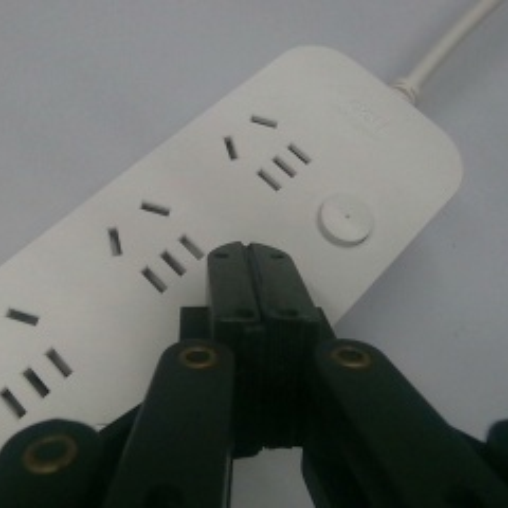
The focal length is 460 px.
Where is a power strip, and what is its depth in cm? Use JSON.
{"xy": [312, 170], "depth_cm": 12.7}
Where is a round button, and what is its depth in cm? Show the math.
Pixel: (346, 216)
Edges: (325, 201), (363, 238)
Apparent size = √((363 - 325)² + (238 - 201)²) = 53 px
Real size ≈ 1.4 cm
Distance = focal length · real size / apparent size = 460 · 1.4 / 53 = 12.2 cm
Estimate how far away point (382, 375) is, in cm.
6.7
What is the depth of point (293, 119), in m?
0.133
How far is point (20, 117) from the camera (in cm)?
16.5
